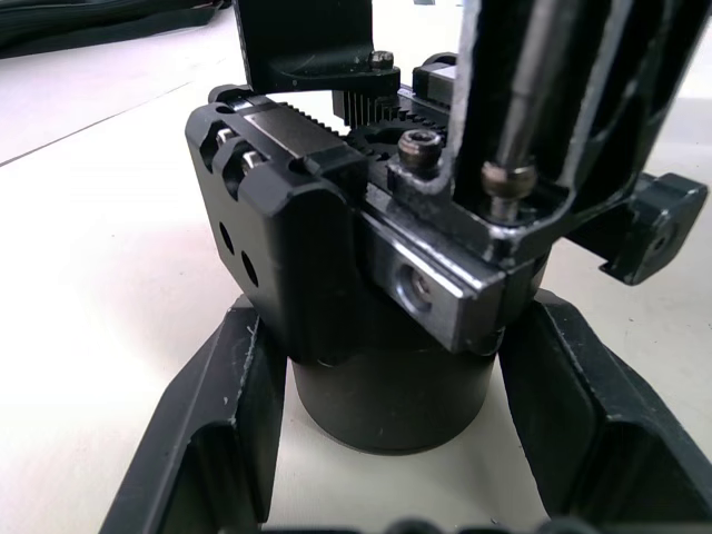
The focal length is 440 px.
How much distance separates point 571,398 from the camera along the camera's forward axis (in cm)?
6.2

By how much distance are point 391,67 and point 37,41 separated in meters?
0.446

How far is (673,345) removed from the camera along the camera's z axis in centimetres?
10.9

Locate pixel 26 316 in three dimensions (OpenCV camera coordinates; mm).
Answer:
(-96, 15, 125)

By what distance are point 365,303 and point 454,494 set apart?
48 millimetres

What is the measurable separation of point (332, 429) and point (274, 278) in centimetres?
4.5

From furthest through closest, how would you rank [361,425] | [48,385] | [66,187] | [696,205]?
[66,187] > [48,385] > [361,425] > [696,205]

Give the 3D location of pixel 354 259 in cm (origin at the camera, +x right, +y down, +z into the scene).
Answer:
(0.0, -0.1, 6.2)

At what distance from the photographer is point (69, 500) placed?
3.30 inches

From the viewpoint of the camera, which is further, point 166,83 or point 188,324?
point 166,83

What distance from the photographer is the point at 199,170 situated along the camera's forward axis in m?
0.075

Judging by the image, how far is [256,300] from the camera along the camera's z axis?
7.1 cm

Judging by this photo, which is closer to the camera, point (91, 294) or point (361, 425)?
point (361, 425)

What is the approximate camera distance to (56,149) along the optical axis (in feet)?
0.713

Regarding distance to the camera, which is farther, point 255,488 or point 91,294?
point 91,294

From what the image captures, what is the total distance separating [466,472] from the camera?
0.088 meters

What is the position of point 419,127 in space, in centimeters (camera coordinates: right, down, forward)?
(1.1, -2.3, 7.3)

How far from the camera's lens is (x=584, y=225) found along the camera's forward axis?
6.4cm

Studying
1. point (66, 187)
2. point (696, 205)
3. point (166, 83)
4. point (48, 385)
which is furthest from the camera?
point (166, 83)

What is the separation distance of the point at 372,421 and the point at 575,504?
1.38 inches

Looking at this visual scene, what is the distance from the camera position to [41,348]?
0.116 m

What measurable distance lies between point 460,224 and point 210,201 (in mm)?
43

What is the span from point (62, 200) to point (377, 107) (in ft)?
0.514
